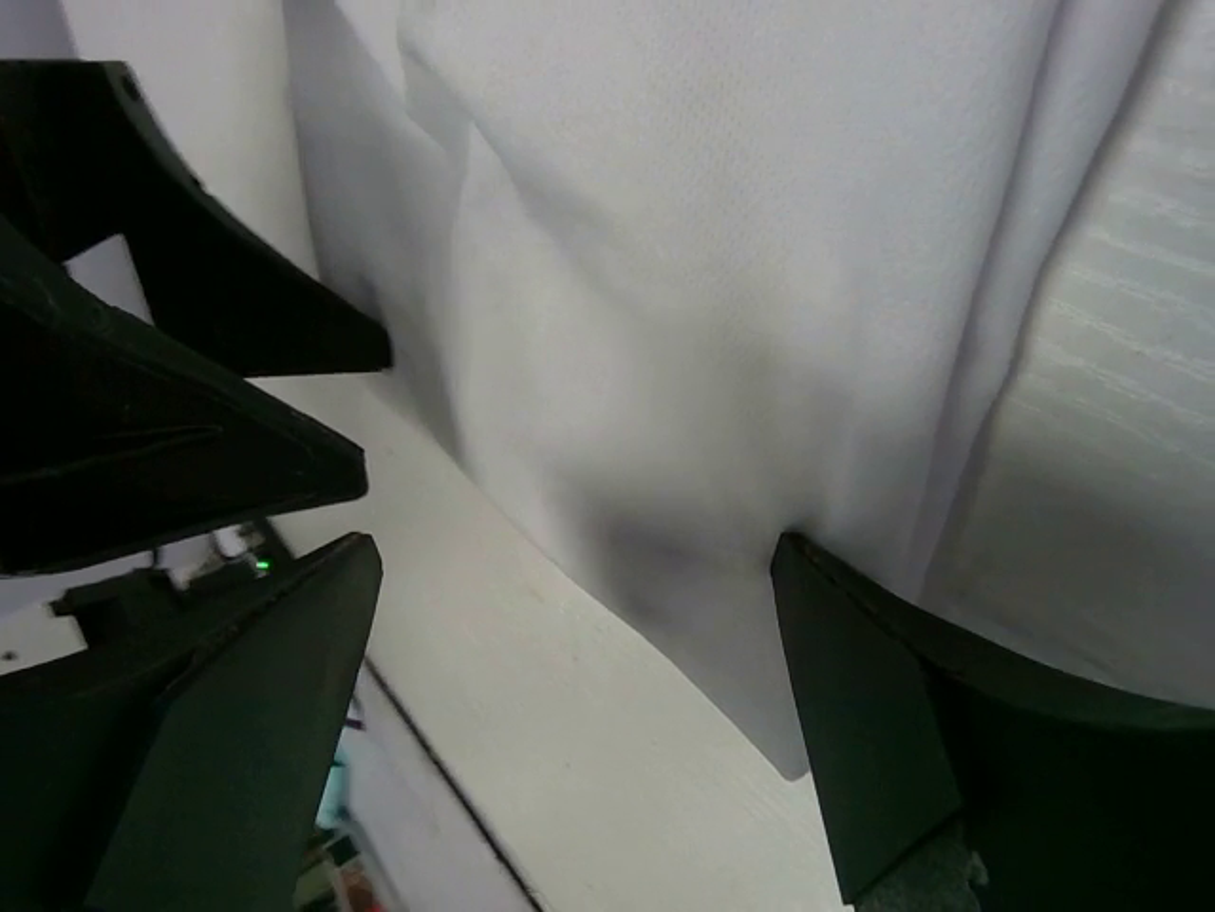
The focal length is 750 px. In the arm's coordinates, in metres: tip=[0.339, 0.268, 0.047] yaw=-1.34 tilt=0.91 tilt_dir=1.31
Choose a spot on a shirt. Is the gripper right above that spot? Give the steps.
Shirt: at (724, 249)
Where the gripper would land: (693, 493)
Gap right in the picture ~ 0.005 m
Gap up in the picture ~ 0.056 m
Picture right, in the arm's axes = (cos(yaw), sin(yaw)) = (cos(-1.34), sin(-1.34)) = (0.229, -0.973)
Picture up, in the arm's axes = (-sin(yaw), cos(yaw)) = (0.973, 0.229)
Move = gap right * picture right + gap up * picture up = 0.005 * (0.229, -0.973) + 0.056 * (0.973, 0.229) = (0.056, 0.008) m
New position = tip + move = (0.339, 0.268) + (0.056, 0.008) = (0.395, 0.276) m
Distance to move = sqrt(0.056**2 + 0.008**2) = 0.057 m
Lined up (within 0.02 m)? 0.057 >= 0.02, so no
